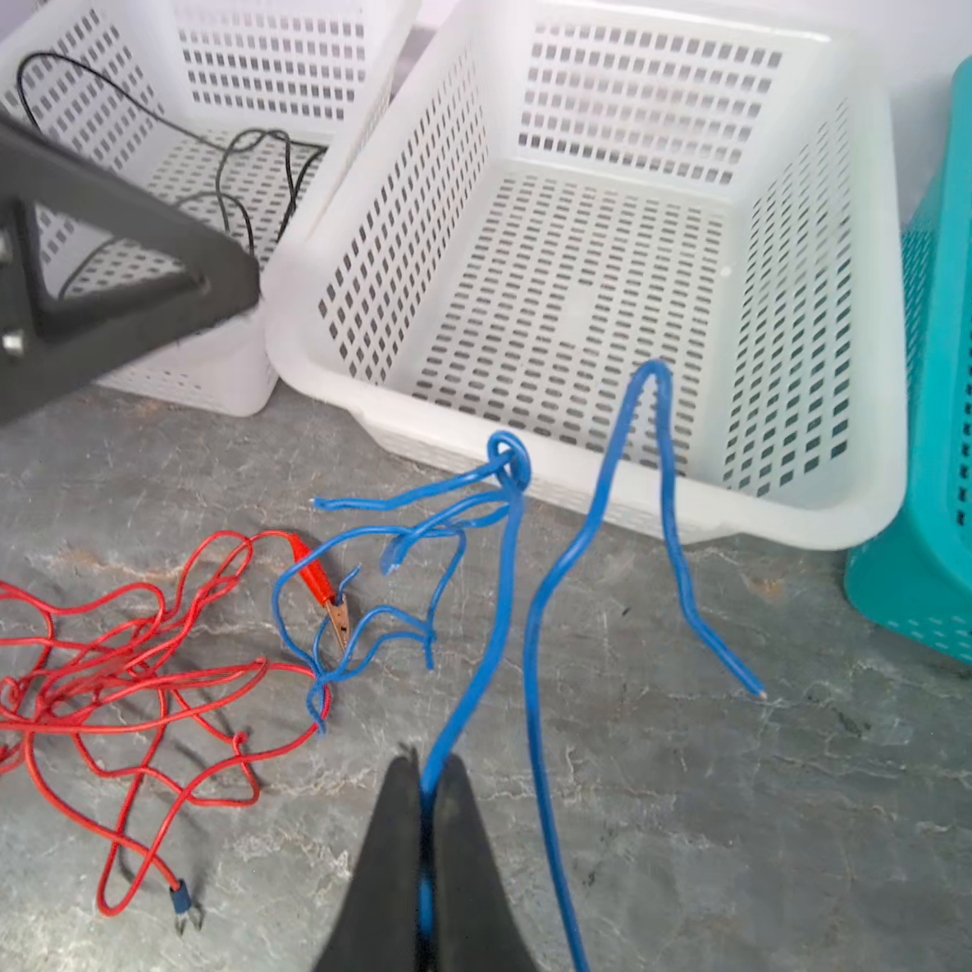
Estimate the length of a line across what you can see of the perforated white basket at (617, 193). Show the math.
Physical size ~ 28.1 cm
Edges: (277, 253), (900, 286)
Size in the image = sqrt((900 - 277)**2 + (286 - 253)**2) = 624 px
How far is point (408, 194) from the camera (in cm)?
33.4
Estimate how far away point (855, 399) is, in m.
0.228
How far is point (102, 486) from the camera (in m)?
0.335
